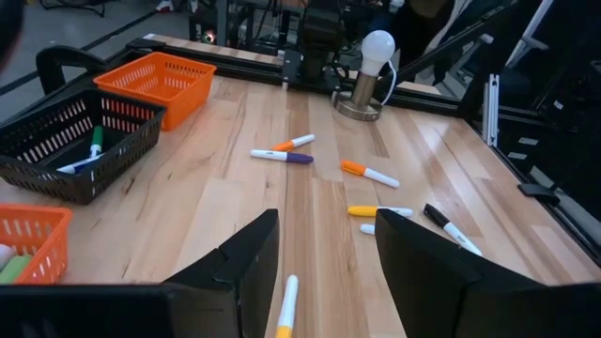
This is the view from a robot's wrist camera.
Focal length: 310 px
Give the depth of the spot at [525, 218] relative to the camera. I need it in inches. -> 16.9 inches.
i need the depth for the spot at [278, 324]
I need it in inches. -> Close to 9.7 inches.
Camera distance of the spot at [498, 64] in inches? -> Roughly 23.9 inches from the viewpoint.
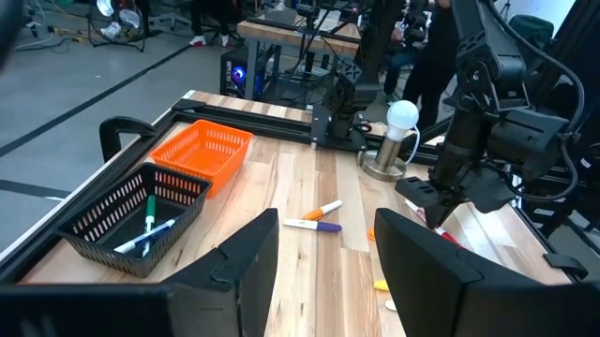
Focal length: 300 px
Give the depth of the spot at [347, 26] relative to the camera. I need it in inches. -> 75.4 inches.
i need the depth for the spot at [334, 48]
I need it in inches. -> Close to 68.6 inches.
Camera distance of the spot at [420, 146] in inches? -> Roughly 28.3 inches from the viewpoint.
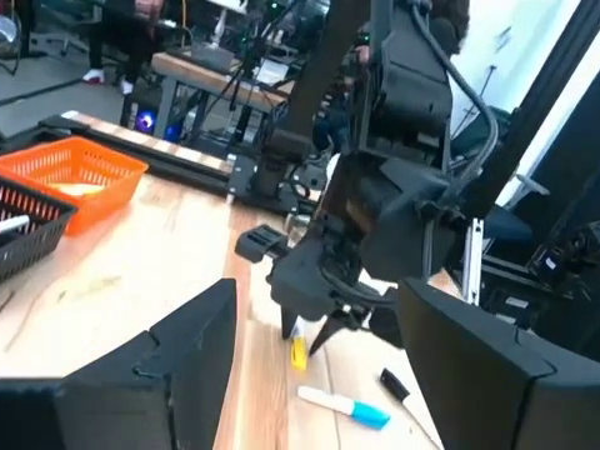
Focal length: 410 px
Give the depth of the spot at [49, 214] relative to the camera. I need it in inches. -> 15.9 inches.
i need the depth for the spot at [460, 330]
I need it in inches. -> Close to 3.0 inches.
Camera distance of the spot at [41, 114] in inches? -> Roughly 111.8 inches from the viewpoint.
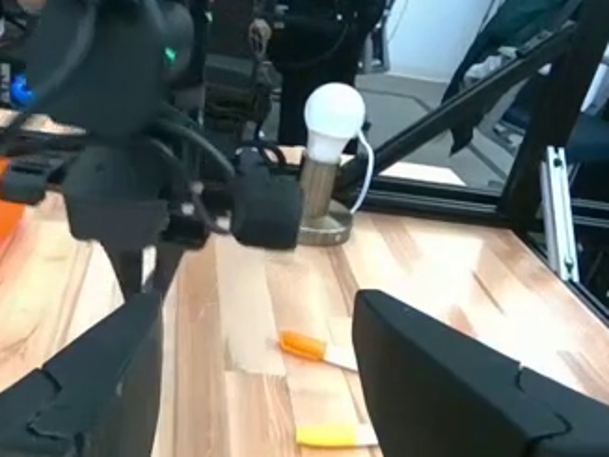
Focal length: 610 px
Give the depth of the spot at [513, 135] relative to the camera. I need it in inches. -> 103.5 inches.
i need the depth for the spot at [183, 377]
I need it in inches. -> Close to 15.9 inches.
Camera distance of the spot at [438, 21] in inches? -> Roughly 155.5 inches from the viewpoint.
